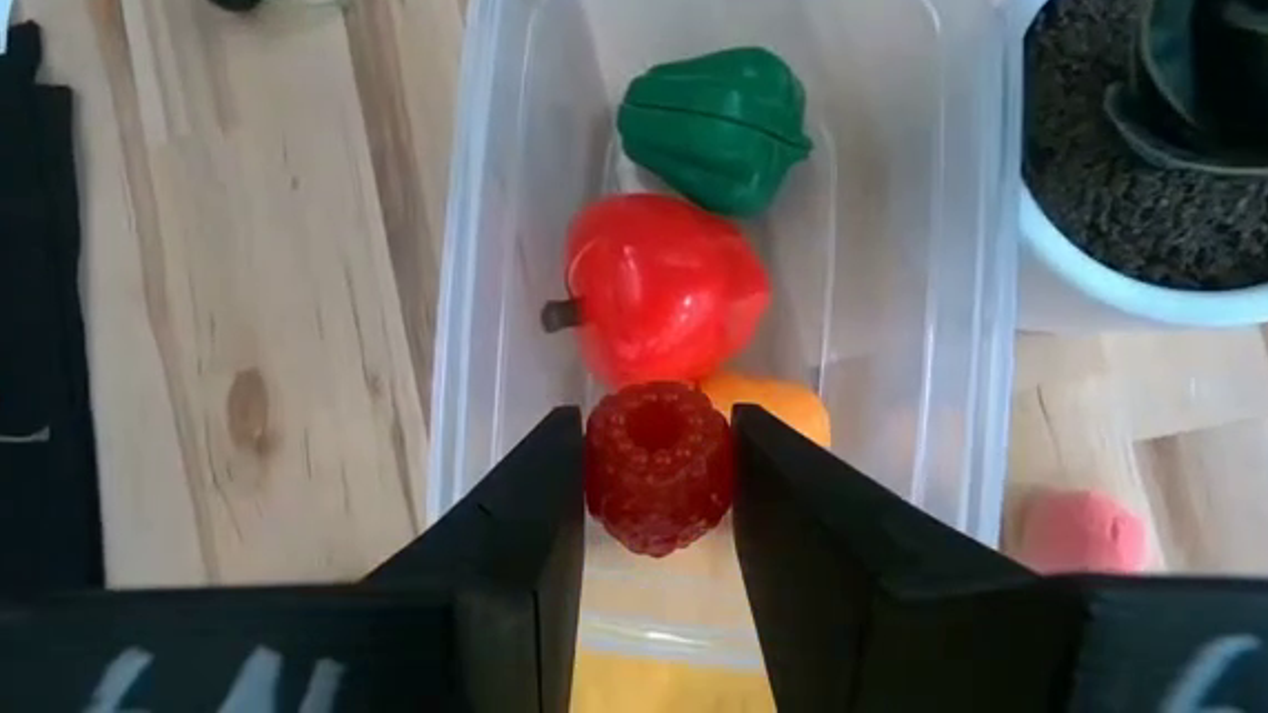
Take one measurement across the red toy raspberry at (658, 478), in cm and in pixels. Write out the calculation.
Real span ≈ 2.4 cm
Opposite edges: (658, 383), (658, 556)
Span in the image = 556 − 383 = 173 px
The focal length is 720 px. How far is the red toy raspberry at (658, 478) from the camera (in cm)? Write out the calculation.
Depth = focal length × real span / span in the image = 720 × 2.4 / 173 = 10.0 cm
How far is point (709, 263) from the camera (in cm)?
19.3
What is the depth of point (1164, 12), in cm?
10.4
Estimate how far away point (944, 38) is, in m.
0.18
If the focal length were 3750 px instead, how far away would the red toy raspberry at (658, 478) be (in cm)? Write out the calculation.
Depth = focal length × real span / span in the image = 3750 × 2.4 / 173 = 52.0 cm
